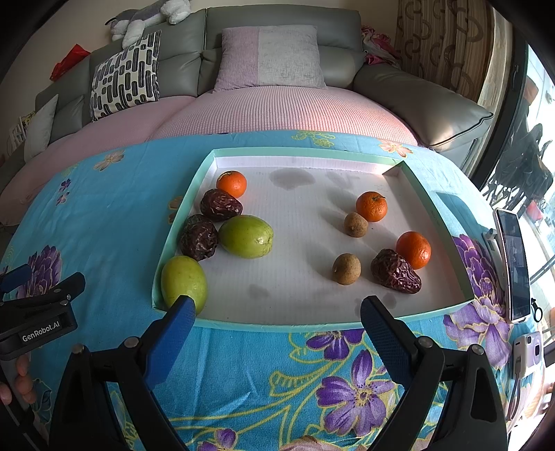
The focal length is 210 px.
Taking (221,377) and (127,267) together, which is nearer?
(221,377)

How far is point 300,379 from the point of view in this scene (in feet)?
0.44

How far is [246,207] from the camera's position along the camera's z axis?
24.0 cm

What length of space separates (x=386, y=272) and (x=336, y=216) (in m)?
0.09

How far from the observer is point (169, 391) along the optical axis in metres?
0.12

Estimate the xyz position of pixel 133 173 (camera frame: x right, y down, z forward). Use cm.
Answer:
(-25.0, -11.3, 29.8)

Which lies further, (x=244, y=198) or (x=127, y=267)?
(x=244, y=198)

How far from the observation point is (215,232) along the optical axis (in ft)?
0.62

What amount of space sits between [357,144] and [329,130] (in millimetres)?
105

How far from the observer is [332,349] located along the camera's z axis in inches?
5.84

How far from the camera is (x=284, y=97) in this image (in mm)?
497

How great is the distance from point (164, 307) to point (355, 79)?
1.05m

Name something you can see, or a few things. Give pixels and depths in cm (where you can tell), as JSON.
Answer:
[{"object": "shallow teal-rimmed tray", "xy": [305, 151], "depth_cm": 27.8}, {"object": "phone", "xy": [513, 267]}, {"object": "date", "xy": [395, 271], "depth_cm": 16.0}]

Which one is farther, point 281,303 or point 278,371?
point 281,303

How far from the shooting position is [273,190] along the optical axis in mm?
260

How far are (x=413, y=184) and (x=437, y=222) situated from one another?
2.96 inches

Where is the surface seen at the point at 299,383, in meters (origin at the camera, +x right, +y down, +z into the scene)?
(0.017, 0.108, 0.131)

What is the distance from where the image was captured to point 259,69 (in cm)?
56.9
